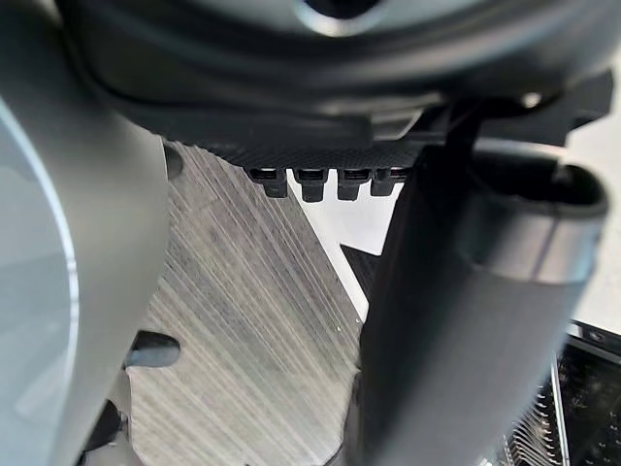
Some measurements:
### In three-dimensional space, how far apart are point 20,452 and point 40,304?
~6.1 cm

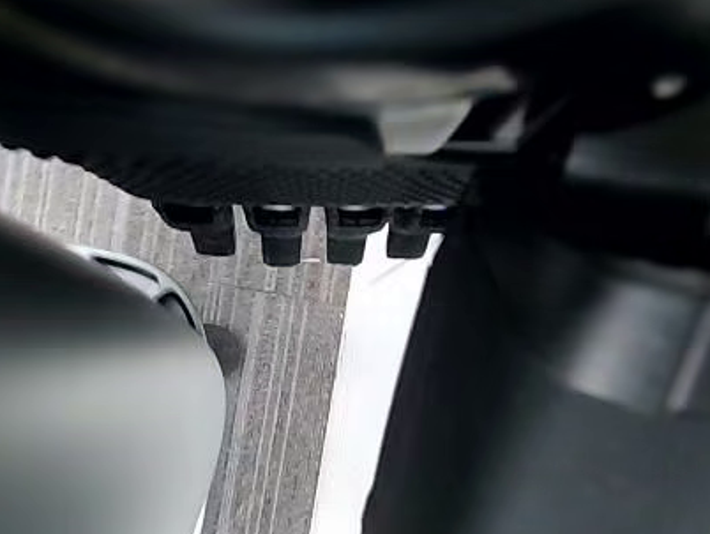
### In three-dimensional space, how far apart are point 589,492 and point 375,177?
~4.4 cm

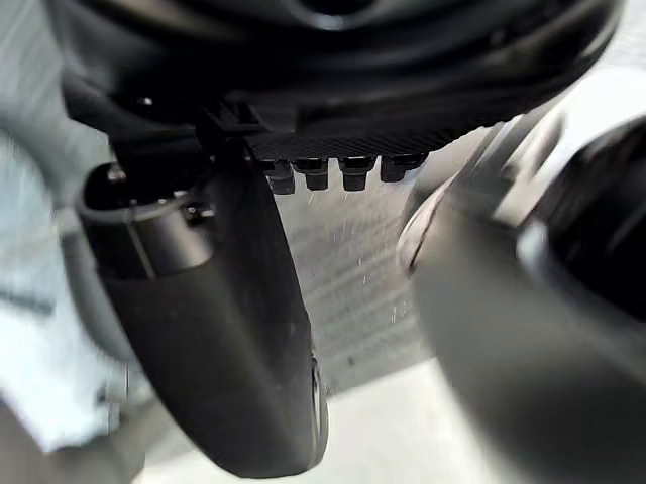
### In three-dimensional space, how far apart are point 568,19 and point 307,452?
~9.1 cm

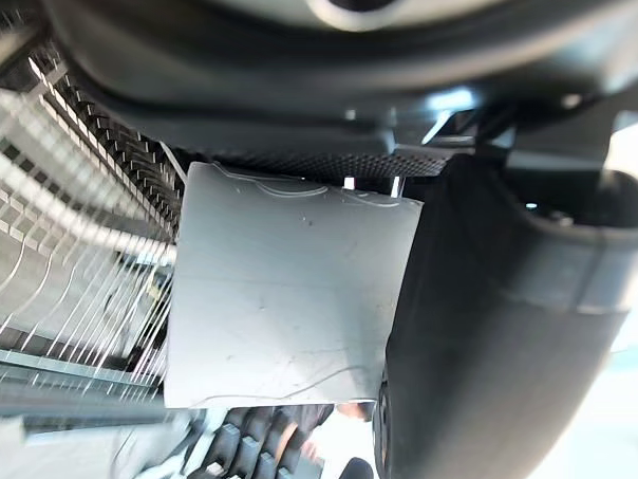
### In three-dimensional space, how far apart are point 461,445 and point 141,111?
~8.0 cm

